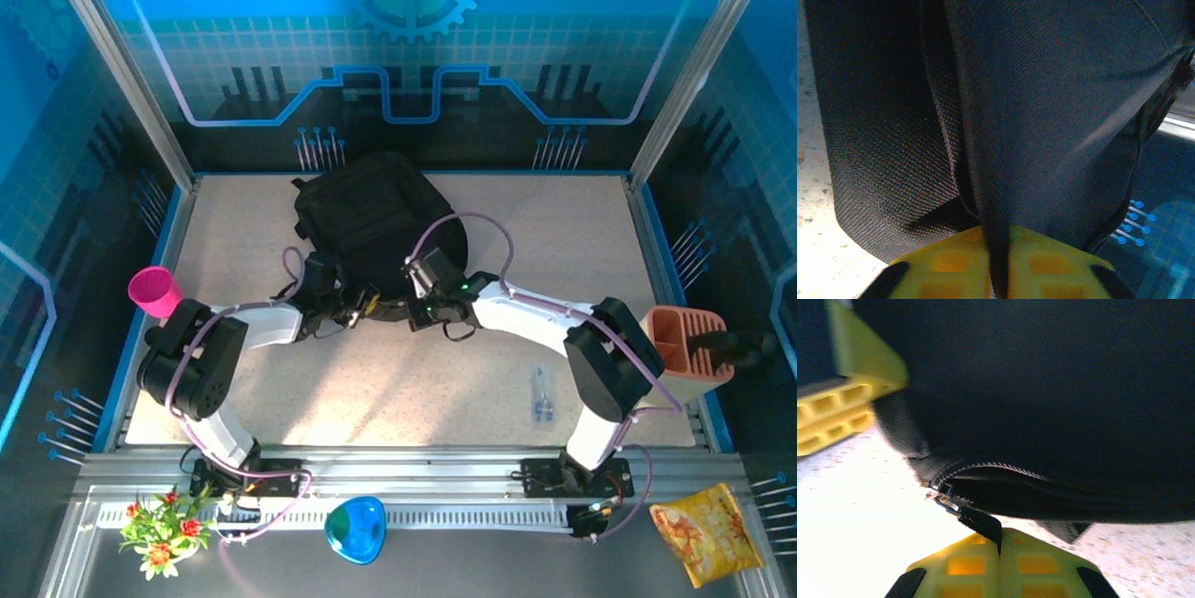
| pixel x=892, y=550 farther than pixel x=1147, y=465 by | 4 cm |
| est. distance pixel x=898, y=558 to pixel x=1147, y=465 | 18 cm |
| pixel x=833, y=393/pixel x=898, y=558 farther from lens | pixel x=898, y=558 |
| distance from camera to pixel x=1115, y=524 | 15 cm |
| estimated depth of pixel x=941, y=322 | 16 cm |
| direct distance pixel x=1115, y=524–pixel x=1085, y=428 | 6 cm |
